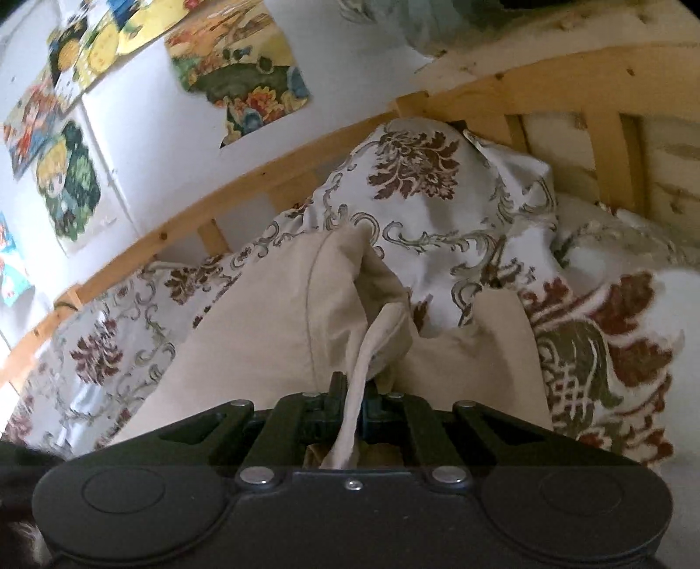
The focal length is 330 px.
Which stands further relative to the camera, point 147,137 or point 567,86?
point 147,137

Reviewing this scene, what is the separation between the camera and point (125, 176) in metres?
0.650

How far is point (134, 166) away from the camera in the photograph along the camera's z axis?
0.644 m

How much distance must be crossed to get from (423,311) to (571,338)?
144mm

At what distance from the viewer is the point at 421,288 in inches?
11.35

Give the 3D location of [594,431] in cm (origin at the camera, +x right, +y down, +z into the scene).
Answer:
(10.0, 5.5, 10.3)

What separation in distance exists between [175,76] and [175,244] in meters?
0.427

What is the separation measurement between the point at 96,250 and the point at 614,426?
107.2 cm

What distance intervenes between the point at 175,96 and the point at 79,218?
1.474 ft

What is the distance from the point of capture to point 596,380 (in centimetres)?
11.2

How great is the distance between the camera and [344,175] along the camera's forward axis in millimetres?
542

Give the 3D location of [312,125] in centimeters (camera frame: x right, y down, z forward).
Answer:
(-9.8, -40.3, 66.9)

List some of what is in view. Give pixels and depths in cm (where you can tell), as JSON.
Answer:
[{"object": "garment", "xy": [271, 315]}, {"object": "bed", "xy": [416, 175], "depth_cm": 42.3}]

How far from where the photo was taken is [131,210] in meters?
0.692

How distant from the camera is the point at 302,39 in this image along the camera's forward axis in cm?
56.9

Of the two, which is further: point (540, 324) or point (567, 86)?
point (567, 86)

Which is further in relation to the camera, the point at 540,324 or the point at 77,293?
the point at 77,293

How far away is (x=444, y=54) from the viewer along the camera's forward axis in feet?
1.383
